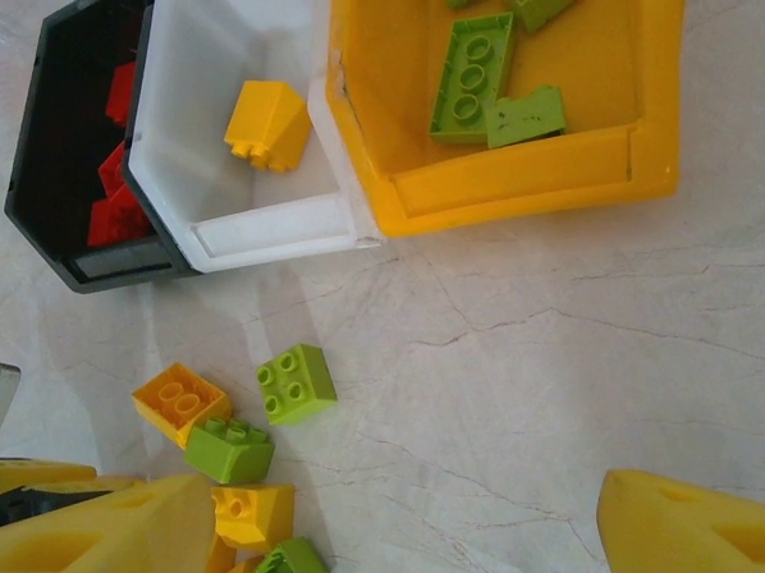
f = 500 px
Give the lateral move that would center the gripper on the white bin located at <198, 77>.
Left: 115 mm.
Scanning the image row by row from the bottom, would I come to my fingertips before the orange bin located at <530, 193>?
Yes.
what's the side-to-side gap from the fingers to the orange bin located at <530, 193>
Right: 50 mm.
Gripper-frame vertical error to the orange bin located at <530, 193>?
Up: 26 mm.
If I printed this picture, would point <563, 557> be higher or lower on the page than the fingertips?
Lower.
